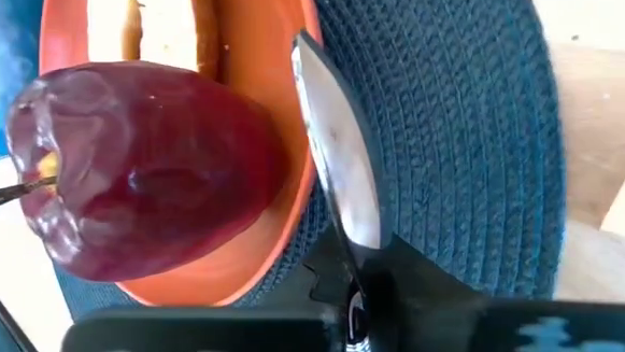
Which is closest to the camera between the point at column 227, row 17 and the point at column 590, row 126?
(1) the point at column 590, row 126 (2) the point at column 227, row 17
1

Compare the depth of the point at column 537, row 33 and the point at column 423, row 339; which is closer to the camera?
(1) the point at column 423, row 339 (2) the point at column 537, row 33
1

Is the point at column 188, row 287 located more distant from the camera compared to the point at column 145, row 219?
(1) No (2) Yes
2

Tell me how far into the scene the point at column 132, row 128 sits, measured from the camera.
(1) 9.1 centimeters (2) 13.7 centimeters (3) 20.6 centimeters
1

